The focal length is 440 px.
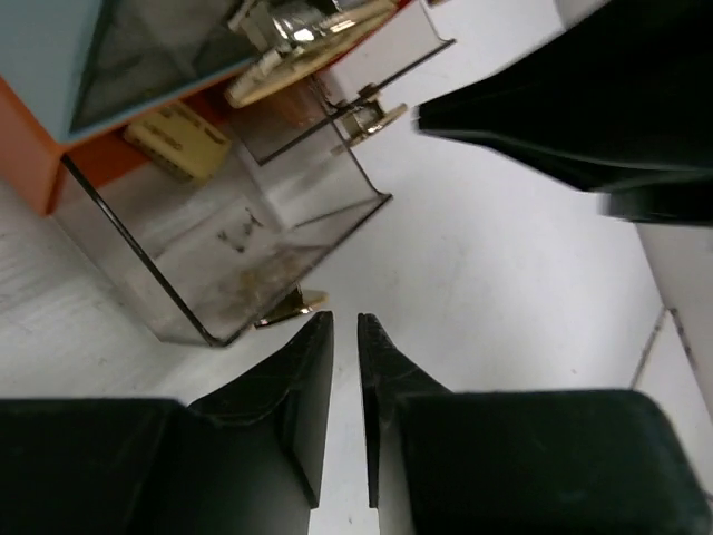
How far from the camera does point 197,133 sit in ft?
0.53

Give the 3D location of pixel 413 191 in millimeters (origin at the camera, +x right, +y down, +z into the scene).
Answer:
(33, -50, 264)

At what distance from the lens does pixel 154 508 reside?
0.03 m

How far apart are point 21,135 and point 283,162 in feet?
0.40

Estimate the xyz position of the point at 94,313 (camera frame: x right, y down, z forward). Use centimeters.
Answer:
(-9.5, 1.4, 15.4)

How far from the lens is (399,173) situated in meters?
0.26

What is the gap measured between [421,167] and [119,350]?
0.634 feet

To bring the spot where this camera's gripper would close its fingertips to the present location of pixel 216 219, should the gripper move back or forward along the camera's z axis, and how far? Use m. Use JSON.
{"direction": "forward", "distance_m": 0.036}

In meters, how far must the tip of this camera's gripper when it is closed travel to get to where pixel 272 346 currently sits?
0.06

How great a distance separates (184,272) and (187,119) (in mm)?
59

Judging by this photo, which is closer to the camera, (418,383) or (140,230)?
(418,383)

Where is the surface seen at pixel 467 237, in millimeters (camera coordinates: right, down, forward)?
(72, -24, 292)

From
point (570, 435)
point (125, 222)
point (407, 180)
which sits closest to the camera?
point (570, 435)

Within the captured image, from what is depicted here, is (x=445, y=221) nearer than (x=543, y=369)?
Yes

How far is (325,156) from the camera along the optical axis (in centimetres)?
22.5

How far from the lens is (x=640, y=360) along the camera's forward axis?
0.45 m

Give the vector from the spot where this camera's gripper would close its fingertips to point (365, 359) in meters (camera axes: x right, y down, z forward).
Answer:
(0.007, 0.003, -0.050)

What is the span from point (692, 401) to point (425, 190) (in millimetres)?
494

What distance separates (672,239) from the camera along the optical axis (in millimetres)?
479

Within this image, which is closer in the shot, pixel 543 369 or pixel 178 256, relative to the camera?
pixel 178 256

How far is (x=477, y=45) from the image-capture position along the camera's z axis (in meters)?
0.33

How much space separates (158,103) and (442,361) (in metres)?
0.21

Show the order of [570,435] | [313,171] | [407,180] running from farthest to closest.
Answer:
[407,180] > [313,171] > [570,435]

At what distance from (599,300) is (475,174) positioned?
0.656 feet

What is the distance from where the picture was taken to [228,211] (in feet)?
0.62

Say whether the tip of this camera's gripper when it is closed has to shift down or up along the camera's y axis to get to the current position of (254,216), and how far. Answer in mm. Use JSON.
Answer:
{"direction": "up", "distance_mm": 42}

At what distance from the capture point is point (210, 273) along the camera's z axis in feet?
0.59
